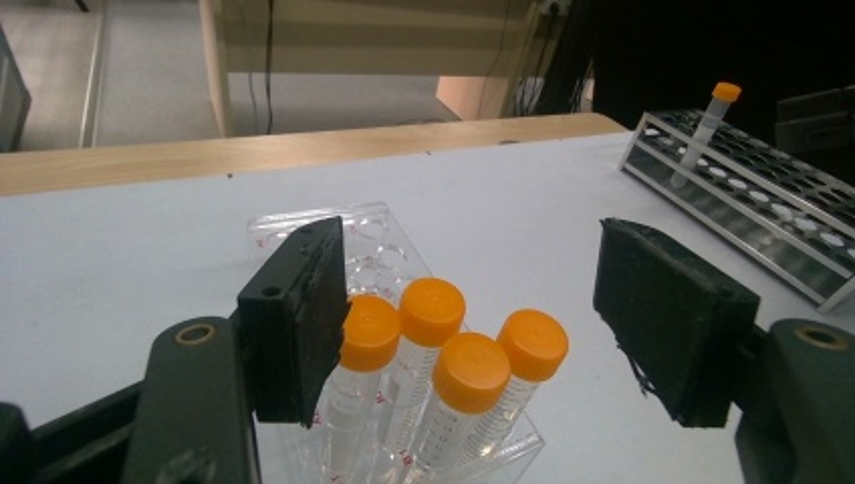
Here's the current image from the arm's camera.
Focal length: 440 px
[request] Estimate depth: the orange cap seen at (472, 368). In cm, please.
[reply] ~12.1 centimeters
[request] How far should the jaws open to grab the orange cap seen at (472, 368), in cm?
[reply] ~2.0 centimeters
